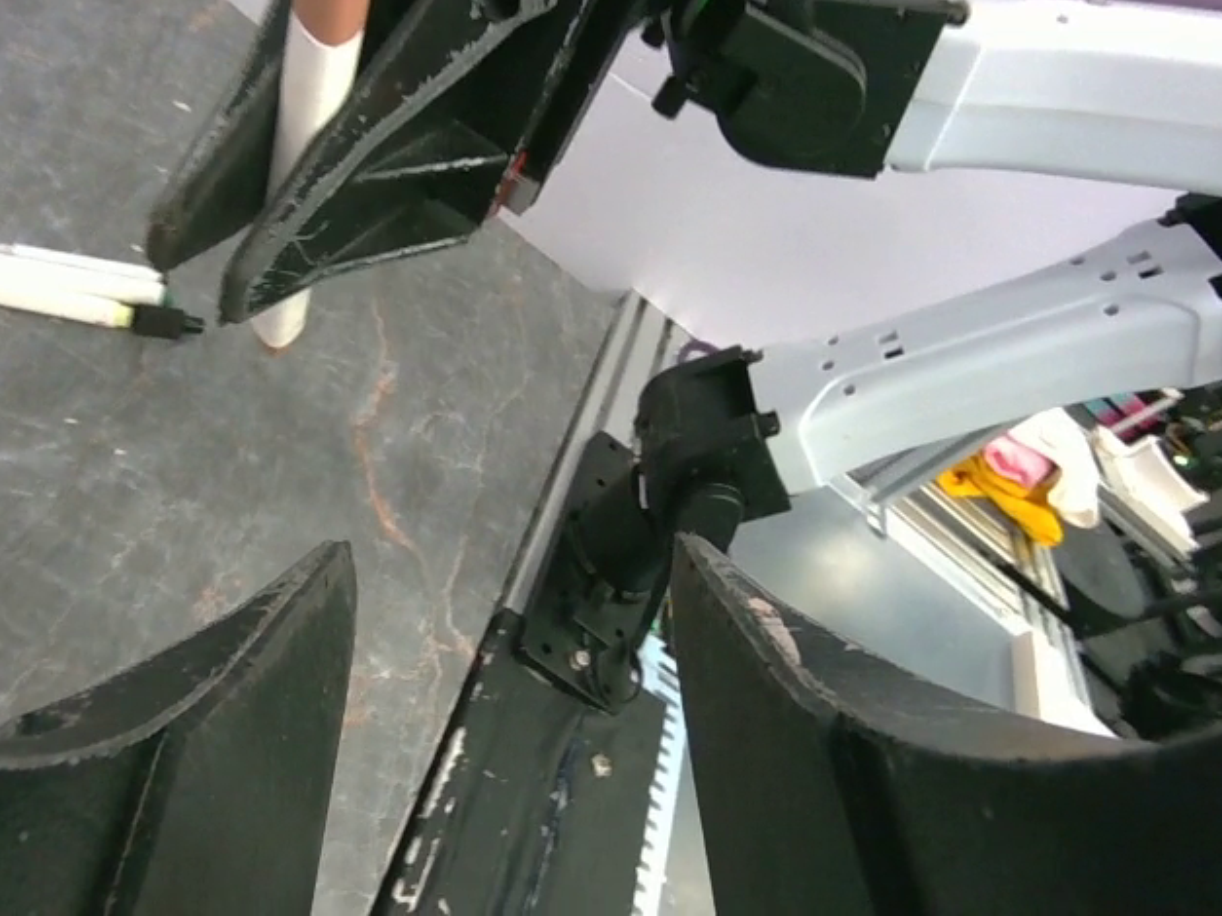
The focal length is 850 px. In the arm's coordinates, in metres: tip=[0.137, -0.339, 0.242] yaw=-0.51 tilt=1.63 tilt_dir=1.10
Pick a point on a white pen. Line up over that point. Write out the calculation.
White pen: at (135, 291)
Spot straight below the gripper: (167, 891)
Offset right in the image ~ -0.094 m
Offset up in the image ~ 0.258 m
Image right, in the arm's axes = (cos(yaw), sin(yaw)) = (cos(-0.51), sin(-0.51)) = (0.873, -0.488)
Image up, in the arm's axes = (-sin(yaw), cos(yaw)) = (0.488, 0.873)
Move = offset right * image right + offset up * image up = -0.094 * (0.873, -0.488) + 0.258 * (0.488, 0.873) = (0.044, 0.271) m
New position = tip + move = (0.137, -0.339) + (0.044, 0.271) = (0.181, -0.068) m
Length of the move = sqrt(0.044**2 + 0.271**2) = 0.275 m
Lined up before moving (within 0.02 m)? 0.275 >= 0.02, so no
